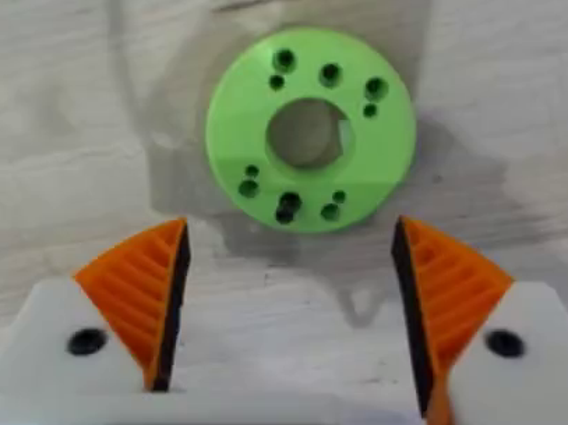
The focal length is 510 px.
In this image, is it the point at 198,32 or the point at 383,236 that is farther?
the point at 383,236

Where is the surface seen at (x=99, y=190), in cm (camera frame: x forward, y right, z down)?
(25.1, -9.1, -1.1)

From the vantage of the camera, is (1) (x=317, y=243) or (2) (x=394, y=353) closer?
(1) (x=317, y=243)

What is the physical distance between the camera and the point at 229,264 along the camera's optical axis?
10.49 inches

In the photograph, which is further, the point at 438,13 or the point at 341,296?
the point at 341,296

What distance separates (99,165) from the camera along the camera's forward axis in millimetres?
245

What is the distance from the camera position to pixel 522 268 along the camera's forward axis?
260 mm

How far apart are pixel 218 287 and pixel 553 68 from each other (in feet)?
0.62

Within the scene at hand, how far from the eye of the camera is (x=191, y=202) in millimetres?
252

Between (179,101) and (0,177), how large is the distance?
0.328ft

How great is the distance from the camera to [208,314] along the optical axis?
0.28 m

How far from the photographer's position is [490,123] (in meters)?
0.23

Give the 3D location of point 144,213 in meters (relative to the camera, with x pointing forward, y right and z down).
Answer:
(0.256, -0.070, 0.001)

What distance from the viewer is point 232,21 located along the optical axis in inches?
8.44

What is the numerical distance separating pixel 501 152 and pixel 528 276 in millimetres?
71

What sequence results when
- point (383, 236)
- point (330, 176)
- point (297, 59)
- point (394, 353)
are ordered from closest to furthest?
point (297, 59)
point (330, 176)
point (383, 236)
point (394, 353)

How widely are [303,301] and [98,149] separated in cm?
13.0

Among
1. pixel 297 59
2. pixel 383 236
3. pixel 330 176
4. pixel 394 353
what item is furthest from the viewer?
pixel 394 353

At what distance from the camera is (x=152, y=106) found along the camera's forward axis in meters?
0.23

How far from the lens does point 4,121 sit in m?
0.24

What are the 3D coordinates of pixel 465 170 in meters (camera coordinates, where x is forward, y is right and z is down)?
(0.239, 0.085, -0.020)

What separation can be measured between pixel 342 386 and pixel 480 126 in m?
0.17

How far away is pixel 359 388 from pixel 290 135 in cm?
15.8
